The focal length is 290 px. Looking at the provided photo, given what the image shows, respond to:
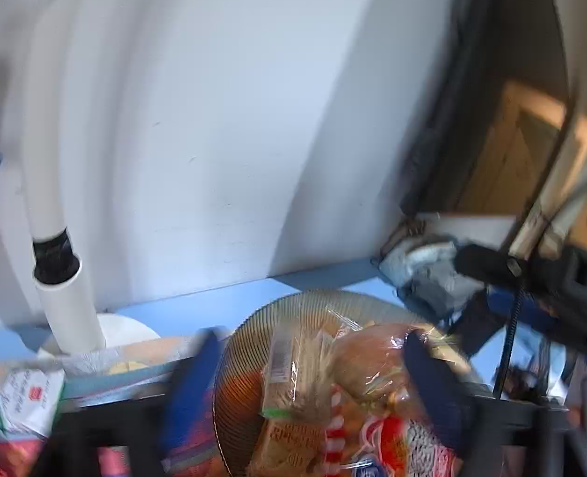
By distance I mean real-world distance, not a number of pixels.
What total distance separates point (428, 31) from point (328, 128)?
0.217 m

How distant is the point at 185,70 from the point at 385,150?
0.291m

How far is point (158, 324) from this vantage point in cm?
28.7

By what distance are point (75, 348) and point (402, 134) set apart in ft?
1.565

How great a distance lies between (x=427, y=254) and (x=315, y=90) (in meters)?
0.343

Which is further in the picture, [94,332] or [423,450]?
[94,332]

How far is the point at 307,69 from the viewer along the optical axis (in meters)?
0.252

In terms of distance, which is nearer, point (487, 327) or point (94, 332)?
point (94, 332)

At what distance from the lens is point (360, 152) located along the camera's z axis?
1.199 feet

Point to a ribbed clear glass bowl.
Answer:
(307, 298)

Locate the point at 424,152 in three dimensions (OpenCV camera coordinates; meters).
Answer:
(0.162, -0.109, 0.324)

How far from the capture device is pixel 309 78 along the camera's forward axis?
261 millimetres

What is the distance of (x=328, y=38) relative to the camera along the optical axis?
24.0 centimetres

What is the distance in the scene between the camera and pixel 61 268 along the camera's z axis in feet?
0.518

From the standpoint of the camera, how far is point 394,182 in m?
0.446

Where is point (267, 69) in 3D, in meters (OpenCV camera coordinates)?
(-0.026, -0.156, 0.232)

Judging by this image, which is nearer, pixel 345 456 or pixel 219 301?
pixel 345 456

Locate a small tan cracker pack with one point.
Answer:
[288,446]

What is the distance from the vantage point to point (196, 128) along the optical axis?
233 millimetres

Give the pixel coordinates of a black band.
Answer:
(55,258)
